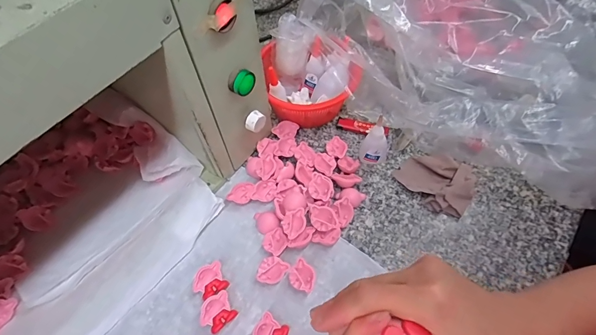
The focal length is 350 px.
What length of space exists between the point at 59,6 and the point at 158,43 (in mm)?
72

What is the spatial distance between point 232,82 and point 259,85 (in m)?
0.062

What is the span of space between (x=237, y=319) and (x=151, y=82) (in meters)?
0.290

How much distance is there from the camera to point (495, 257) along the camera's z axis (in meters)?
0.406

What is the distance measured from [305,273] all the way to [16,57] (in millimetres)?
314

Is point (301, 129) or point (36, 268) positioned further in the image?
point (301, 129)

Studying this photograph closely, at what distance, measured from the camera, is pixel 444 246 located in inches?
16.35

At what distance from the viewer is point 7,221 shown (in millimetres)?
410

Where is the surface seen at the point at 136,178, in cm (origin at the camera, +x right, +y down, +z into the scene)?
(-20.8, 1.4, 44.8)

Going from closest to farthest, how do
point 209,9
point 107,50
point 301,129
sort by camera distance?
point 107,50
point 209,9
point 301,129

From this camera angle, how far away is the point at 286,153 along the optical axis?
482mm

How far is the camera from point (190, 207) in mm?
434

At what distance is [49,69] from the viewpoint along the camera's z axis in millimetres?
211

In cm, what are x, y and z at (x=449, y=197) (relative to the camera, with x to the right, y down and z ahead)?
(18.8, 3.7, 43.1)

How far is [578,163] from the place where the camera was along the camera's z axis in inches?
15.45

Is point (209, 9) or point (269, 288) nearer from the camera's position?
point (209, 9)

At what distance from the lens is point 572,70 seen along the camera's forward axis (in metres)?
0.410

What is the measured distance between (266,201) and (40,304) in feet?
0.876

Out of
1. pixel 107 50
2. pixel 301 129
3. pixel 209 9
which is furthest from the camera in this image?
pixel 301 129

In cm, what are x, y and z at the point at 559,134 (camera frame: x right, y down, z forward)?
(29.6, -3.8, 39.3)

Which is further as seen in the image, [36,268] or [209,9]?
[36,268]

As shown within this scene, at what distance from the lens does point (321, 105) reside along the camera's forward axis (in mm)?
451

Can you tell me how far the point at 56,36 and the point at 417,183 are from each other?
403 mm
